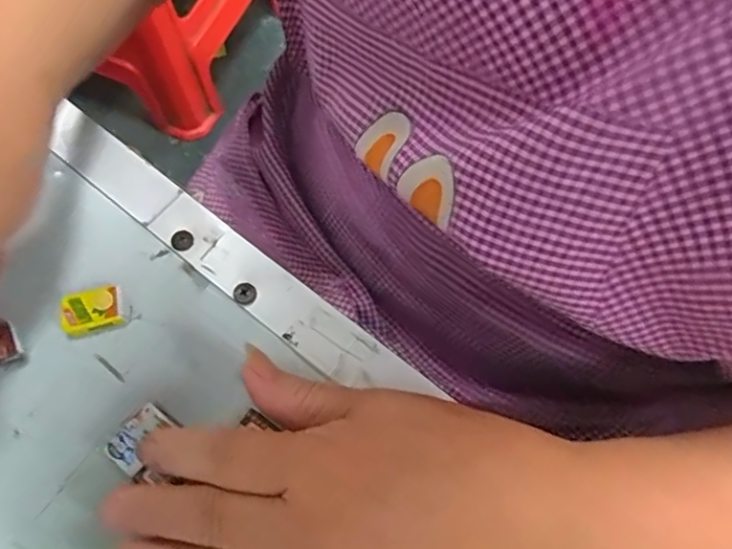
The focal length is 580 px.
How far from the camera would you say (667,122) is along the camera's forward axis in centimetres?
14.2

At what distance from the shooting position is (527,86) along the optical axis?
0.554ft

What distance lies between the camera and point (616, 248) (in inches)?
6.69

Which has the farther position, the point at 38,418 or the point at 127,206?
the point at 127,206

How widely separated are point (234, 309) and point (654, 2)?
183mm

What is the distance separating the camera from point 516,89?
17.2 cm

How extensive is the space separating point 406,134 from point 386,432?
10.2 cm

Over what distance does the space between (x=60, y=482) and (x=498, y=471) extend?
0.168 meters

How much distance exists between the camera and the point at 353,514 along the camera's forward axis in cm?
17.8

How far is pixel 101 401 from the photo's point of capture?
23.6 cm

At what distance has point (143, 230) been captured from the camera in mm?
261

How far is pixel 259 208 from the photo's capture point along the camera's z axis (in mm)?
333

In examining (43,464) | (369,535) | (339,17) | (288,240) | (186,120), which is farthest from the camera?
(186,120)

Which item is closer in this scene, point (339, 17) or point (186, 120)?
point (339, 17)

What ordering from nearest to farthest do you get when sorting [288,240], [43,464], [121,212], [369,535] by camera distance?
[369,535]
[43,464]
[121,212]
[288,240]

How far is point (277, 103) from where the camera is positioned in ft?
1.121

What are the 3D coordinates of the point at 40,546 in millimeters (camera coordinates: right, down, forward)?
(-123, 103, 216)

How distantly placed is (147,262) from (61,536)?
4.49 inches

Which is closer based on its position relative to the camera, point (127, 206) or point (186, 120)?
point (127, 206)

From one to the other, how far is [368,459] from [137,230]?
152 mm

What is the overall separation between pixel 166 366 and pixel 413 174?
130mm

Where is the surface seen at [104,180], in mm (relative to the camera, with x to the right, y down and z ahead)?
(-124, -45, 271)

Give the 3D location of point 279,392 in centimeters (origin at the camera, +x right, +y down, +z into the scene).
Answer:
(-3.1, 4.3, 20.9)
